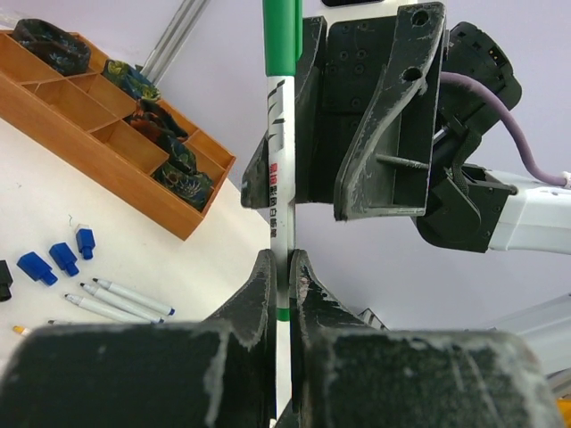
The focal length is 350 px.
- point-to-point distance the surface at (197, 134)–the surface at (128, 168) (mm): 247
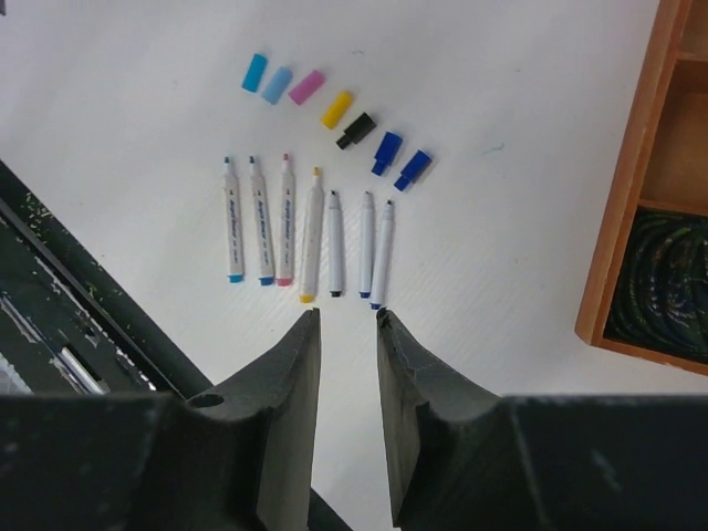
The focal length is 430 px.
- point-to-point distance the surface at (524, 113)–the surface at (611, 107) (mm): 56
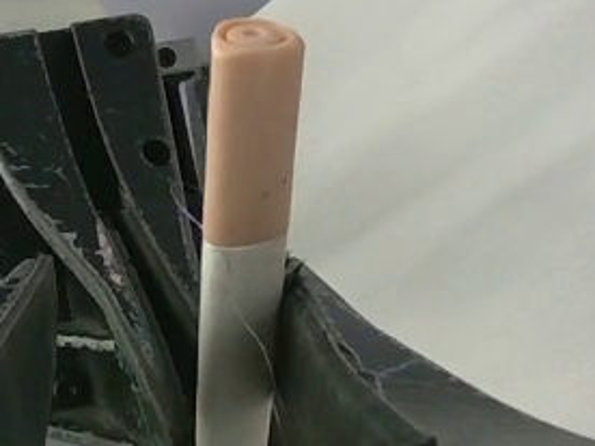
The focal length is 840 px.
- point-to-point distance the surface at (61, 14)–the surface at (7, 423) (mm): 166
